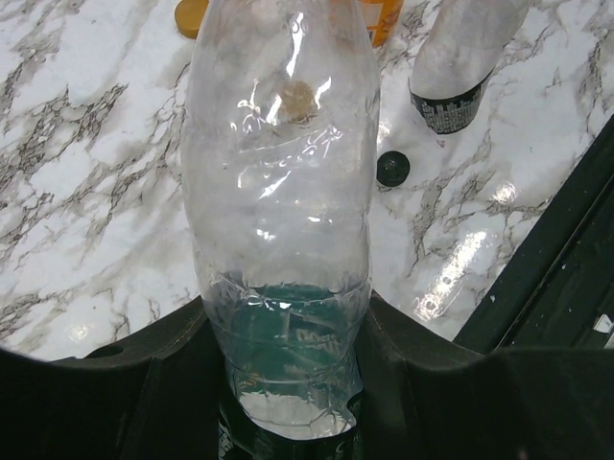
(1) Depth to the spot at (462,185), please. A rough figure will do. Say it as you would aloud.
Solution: thirty-three centimetres
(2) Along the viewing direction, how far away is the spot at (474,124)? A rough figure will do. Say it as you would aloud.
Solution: thirty-five centimetres
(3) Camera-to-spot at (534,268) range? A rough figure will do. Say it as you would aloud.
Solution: thirty-two centimetres
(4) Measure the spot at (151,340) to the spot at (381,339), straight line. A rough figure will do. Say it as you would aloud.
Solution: five centimetres
